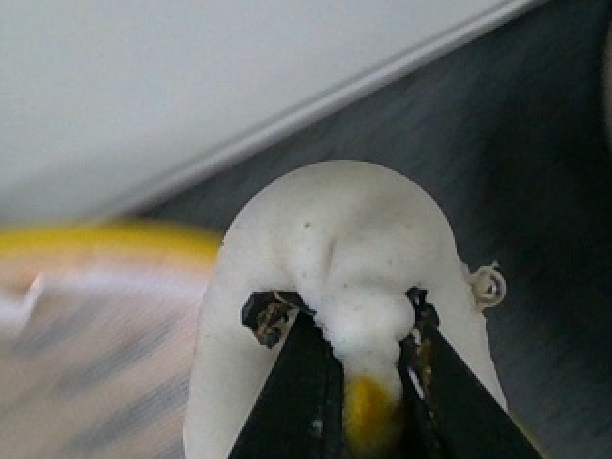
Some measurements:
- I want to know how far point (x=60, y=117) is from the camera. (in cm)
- ~25.4 centimeters
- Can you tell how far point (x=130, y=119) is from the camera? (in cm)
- ~25.5 centimeters
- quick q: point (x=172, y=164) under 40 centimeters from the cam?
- yes
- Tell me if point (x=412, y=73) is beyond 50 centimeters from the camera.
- no
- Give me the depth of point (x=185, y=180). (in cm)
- ~24.5 centimeters
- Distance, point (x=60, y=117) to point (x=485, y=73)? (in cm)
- ~15.2 centimeters
